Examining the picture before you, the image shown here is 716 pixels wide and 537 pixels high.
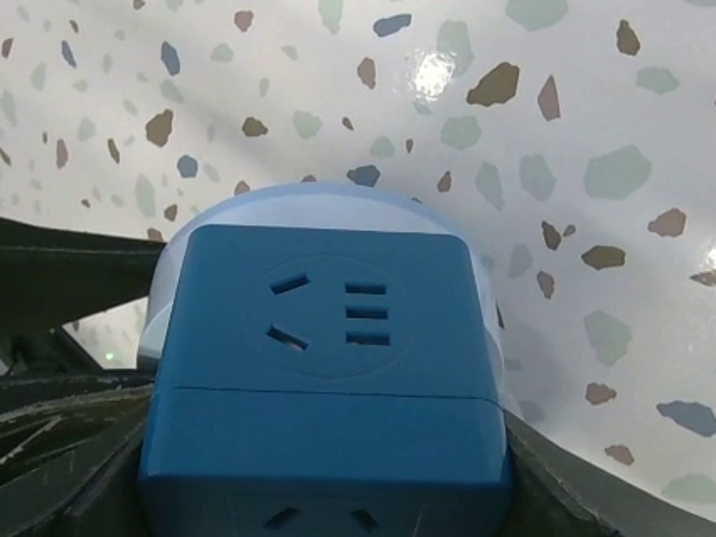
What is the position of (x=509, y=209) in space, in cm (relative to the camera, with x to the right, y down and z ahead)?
(5.4, -2.1, 24.0)

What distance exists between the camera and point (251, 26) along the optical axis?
0.285 meters

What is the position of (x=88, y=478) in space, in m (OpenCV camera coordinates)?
(-0.037, 0.029, 0.088)

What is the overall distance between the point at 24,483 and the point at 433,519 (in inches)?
2.43

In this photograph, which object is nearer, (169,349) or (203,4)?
(169,349)

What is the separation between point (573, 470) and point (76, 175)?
1.229 feet

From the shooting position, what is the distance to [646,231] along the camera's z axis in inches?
8.43

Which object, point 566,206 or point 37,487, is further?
point 566,206

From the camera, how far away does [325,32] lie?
0.264 meters

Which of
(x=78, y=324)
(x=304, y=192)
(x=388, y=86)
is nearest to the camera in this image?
(x=304, y=192)

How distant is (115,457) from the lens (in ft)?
0.318

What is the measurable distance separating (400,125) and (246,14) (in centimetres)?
8.6

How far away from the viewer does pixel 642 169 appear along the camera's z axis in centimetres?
21.0

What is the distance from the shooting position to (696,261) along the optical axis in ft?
0.682

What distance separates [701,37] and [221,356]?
163 millimetres

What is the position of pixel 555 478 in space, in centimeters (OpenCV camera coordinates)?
(2.7, 2.9, 9.1)

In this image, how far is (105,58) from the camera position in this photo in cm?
34.9

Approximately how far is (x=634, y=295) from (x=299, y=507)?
15.9 cm

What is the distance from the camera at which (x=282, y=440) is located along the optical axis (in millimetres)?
101

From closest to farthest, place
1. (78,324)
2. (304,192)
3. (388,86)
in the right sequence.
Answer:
1. (304,192)
2. (388,86)
3. (78,324)

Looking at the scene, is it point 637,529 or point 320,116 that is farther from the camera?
point 320,116

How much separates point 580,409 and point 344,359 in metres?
0.163

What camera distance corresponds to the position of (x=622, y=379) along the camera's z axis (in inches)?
9.15
